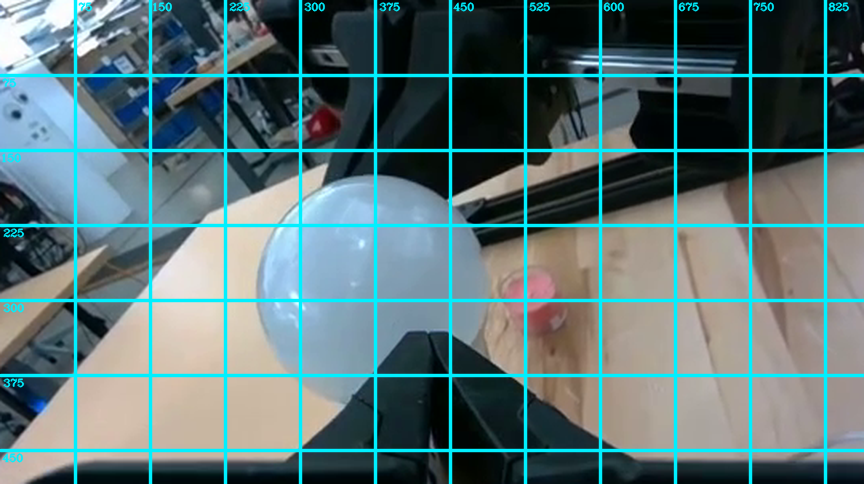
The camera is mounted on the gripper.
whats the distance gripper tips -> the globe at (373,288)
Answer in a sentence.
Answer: It measures 2.3 cm.
